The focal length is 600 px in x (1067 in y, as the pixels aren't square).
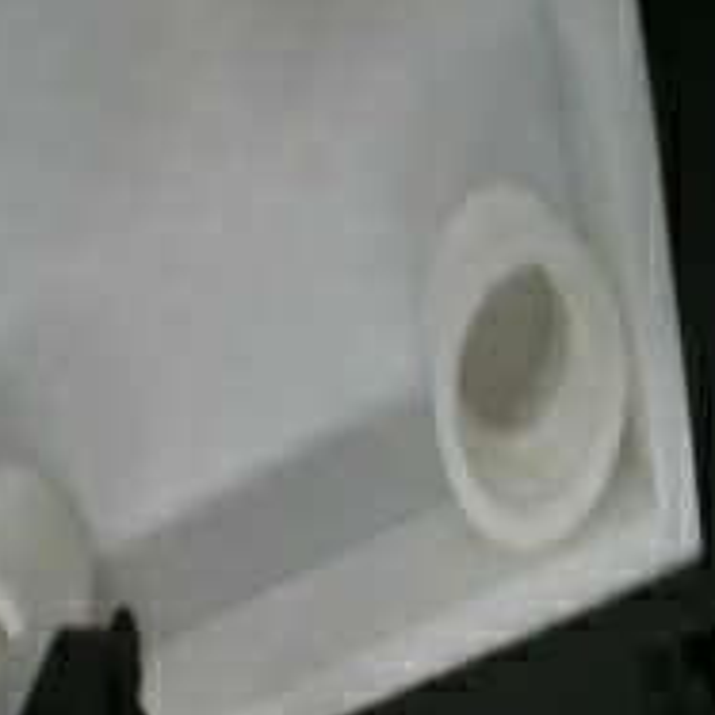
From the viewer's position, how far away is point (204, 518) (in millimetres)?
141

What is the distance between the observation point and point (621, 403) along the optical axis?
0.110m

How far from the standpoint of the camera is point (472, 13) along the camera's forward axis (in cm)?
12.2

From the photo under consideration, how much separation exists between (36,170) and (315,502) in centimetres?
7.2

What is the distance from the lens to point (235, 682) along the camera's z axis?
0.126 m

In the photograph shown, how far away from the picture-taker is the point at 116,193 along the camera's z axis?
0.419ft

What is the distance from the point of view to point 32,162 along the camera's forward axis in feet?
0.415

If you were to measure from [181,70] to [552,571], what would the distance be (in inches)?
3.61

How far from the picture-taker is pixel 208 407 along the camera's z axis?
5.36 inches

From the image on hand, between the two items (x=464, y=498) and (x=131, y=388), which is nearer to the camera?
(x=464, y=498)

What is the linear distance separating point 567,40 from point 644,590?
76mm

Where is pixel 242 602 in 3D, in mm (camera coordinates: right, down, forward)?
(-27, 33, 144)

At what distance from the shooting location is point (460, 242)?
0.386 ft

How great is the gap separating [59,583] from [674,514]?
0.124 meters

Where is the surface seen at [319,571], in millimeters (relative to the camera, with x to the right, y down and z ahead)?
(-9, 28, 142)

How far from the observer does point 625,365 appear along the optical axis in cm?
11.1

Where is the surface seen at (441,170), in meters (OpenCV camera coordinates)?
(0.018, -0.022, 0.127)

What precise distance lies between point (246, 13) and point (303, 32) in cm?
1.2
